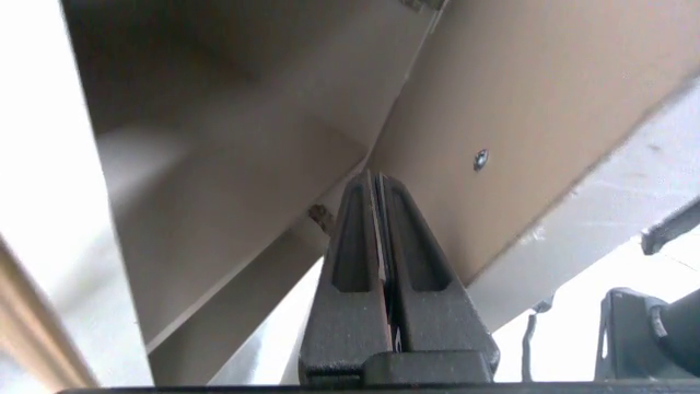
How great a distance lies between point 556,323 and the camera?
914 millimetres

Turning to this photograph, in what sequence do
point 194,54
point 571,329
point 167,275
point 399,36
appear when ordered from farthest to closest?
point 571,329
point 194,54
point 399,36
point 167,275

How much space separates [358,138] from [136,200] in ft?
0.97

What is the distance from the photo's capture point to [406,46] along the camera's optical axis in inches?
16.39

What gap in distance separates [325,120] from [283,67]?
9.7 centimetres

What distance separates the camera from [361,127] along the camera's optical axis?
0.51m

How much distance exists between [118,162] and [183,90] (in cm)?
16.0

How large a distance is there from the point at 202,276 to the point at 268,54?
0.34 metres

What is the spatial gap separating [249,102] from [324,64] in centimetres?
12.2

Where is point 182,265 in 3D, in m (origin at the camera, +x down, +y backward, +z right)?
(0.057, -0.316, -0.149)

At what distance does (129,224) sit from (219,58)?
13.37 inches

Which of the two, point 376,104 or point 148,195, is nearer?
point 148,195

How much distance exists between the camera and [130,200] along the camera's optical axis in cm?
34.5

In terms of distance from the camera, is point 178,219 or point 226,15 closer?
point 178,219

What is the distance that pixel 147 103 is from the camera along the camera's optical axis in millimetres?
448

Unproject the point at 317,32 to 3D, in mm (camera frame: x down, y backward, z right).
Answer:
(-220, -461, -41)

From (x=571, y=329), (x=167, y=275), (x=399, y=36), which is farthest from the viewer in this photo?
(x=571, y=329)

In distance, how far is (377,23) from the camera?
1.373ft

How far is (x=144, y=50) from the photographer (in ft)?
1.71

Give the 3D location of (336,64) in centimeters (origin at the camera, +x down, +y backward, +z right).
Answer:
(-18.3, -47.2, -1.7)

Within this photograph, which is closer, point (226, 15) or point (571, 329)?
point (226, 15)

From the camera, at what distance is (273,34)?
494 millimetres

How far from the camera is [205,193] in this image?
379 mm
